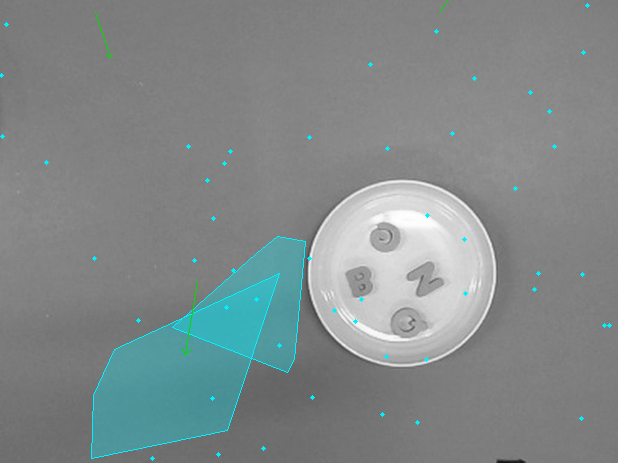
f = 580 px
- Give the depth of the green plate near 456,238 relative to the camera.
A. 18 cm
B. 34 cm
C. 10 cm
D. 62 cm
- D
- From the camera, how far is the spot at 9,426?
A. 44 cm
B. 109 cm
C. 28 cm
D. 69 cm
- D
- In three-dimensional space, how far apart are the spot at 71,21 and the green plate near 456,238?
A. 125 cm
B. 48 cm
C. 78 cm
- B
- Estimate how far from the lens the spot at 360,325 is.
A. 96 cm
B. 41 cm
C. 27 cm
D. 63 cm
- D
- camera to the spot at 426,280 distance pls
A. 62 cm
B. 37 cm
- A
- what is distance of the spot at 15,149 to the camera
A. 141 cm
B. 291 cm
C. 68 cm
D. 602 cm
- C
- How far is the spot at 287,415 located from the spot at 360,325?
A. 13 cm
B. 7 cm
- A
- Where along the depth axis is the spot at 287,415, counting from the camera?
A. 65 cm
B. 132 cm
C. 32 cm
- A
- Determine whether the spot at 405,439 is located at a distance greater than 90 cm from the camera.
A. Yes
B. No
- B
